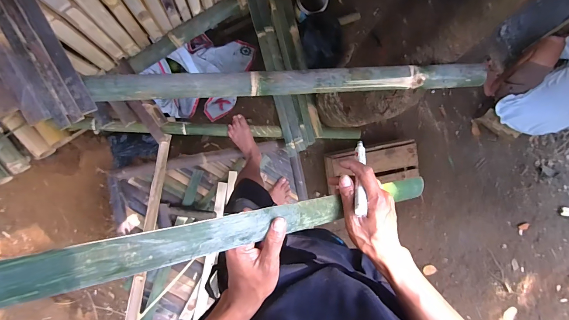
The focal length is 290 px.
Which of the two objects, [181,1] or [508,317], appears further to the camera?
[508,317]

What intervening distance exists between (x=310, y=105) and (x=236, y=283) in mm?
1004

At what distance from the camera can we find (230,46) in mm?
1715

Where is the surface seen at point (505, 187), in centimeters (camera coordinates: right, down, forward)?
(161.2, 20.5, 216.2)

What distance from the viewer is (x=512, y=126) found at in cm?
195.5

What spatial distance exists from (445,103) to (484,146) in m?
0.445

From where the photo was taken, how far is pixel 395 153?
6.148 feet

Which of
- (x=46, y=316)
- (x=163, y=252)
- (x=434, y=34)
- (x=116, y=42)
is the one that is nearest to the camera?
(x=163, y=252)

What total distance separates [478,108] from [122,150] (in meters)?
2.419

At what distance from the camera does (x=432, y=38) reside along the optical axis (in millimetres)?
663

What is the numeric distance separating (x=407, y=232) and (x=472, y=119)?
0.934 metres

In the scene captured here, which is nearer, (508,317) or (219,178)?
(219,178)

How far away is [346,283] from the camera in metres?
0.403

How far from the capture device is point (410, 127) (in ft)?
6.867

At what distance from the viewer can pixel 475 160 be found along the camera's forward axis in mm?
2151

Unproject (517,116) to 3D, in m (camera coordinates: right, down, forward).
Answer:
(1.481, -0.277, 1.890)

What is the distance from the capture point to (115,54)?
1.106 m

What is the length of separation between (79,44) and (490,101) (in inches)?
94.16

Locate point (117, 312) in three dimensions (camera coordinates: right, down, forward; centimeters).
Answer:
(-120.4, 109.9, 209.2)

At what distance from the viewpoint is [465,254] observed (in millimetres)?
2138

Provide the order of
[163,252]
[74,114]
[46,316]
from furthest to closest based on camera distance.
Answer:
[46,316]
[74,114]
[163,252]

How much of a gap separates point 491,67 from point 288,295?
2403 millimetres

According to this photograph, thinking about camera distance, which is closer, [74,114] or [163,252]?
[163,252]
